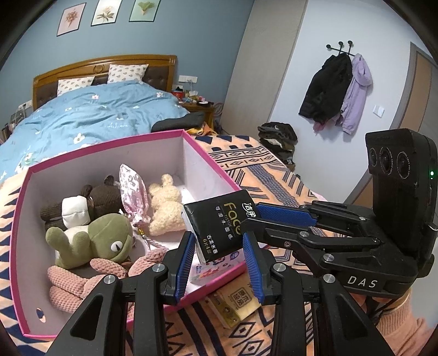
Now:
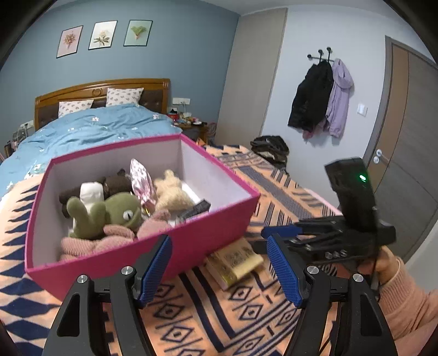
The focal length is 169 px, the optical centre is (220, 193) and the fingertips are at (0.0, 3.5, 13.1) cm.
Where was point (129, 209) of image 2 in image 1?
[117, 239]
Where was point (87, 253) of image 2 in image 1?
[75, 291]
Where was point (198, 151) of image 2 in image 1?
[201, 154]
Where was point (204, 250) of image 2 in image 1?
[206, 288]
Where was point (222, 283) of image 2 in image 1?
[223, 321]
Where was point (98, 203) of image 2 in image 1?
[80, 231]
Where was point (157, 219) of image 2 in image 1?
[150, 261]
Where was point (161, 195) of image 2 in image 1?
[157, 210]
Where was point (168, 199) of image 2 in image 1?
[164, 220]
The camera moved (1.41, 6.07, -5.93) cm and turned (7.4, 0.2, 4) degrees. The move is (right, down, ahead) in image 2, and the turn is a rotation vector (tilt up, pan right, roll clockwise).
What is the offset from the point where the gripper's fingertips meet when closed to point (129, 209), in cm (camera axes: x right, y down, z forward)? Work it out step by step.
Match in image 1: (117, 239)
Lens distortion: too large to triangulate
Estimated depth ≈ 22.0 cm
Right of the camera ≈ -13.2 cm
Down from the camera ≈ 2.3 cm
Offset = (right, down, depth) − fingertips = (-13.2, 2.3, 22.0) − (0.0, 3.5, 13.1) = (-13.2, -1.2, 8.9) cm
Would the fingertips close on that exact spot? no
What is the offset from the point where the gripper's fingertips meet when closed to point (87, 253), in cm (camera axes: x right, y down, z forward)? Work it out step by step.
Match in image 1: (75, 291)
Lens distortion: too large to triangulate
Estimated depth ≈ 15.5 cm
Right of the camera ≈ -16.8 cm
Down from the camera ≈ 7.5 cm
Offset = (right, down, depth) − fingertips = (-16.8, 7.5, 15.5) − (0.0, 3.5, 13.1) = (-16.8, 4.0, 2.4) cm
Would the fingertips close on that exact spot? no
